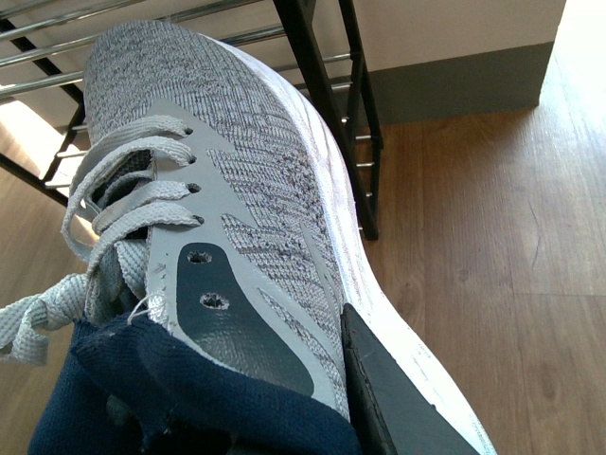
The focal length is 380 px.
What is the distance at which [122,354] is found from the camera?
0.201ft

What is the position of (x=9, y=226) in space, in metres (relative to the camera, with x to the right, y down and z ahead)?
(-0.608, -0.013, 0.774)

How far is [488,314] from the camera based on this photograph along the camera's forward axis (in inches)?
19.99

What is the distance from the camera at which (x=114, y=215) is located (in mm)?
88

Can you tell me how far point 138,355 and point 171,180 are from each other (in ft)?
0.149

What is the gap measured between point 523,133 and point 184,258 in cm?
68.4

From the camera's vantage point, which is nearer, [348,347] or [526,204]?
[348,347]

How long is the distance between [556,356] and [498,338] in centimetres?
6.6

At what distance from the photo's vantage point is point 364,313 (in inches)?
4.27

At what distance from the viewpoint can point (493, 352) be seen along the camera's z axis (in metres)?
0.486

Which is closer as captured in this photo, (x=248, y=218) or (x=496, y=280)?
(x=248, y=218)

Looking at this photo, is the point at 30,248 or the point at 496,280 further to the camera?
the point at 30,248

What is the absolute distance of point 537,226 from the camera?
1.774 feet

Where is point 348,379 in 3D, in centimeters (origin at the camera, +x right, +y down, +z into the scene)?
(0.9, 3.0, 7.6)

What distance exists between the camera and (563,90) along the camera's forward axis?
62.6 centimetres

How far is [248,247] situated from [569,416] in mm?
522

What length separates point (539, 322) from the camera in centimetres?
48.7

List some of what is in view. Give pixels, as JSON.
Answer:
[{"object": "grey skirting", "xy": [454, 81]}]
